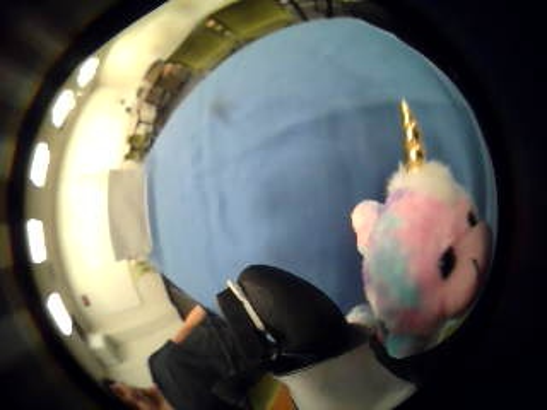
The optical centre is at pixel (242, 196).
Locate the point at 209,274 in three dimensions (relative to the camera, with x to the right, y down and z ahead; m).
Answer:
(-0.058, 0.136, 0.205)

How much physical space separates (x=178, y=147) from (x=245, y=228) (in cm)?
23.2

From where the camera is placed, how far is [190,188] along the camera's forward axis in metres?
0.23

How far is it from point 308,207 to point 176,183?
255mm

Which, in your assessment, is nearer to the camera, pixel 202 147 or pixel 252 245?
pixel 252 245

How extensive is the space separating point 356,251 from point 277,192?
0.337ft

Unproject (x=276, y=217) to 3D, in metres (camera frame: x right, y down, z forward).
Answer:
(0.036, 0.024, 0.143)

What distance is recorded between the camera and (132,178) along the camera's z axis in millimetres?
390

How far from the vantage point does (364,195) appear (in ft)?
0.31

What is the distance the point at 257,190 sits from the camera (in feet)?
0.52

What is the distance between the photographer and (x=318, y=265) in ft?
0.38

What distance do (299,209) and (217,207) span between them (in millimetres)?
116

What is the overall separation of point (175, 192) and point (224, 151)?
0.517 feet

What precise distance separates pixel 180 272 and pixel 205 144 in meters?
0.29

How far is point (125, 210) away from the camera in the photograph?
1.185 ft

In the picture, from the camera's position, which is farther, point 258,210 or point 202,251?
point 202,251

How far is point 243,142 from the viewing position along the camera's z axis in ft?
0.56

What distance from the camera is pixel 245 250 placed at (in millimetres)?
164

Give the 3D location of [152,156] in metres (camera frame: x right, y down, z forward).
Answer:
(-0.305, -0.136, 0.384)

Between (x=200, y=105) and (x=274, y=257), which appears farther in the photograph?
(x=200, y=105)

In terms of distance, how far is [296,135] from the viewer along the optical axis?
0.424 ft
